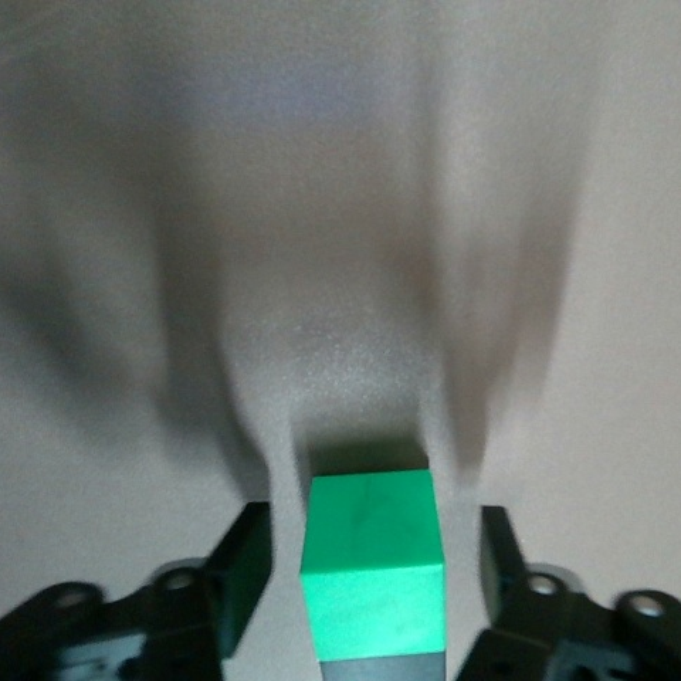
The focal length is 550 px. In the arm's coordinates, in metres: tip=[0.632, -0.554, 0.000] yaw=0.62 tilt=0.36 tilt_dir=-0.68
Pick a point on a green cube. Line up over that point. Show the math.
Green cube: at (371, 561)
Spot straight below the gripper: (375, 554)
Error right in the image ≈ -0.002 m
Error up in the image ≈ 0.023 m
Image right, in the arm's axes = (cos(yaw), sin(yaw)) = (cos(0.62), sin(0.62)) = (0.814, 0.581)
Image up, in the arm's axes = (-sin(yaw), cos(yaw)) = (-0.581, 0.814)
Move = error right × image right + error up × image up = -0.002 × (0.814, 0.581) + 0.023 × (-0.581, 0.814) = (-0.015, 0.018) m
Target = tip + move = (0.632, -0.554) + (-0.015, 0.018) = (0.617, -0.536) m
Length of the move = √((-0.015)² + 0.018²) = 0.023 m
Lined up before moving (within 0.02 m)? 0.023 ≥ 0.02, so no
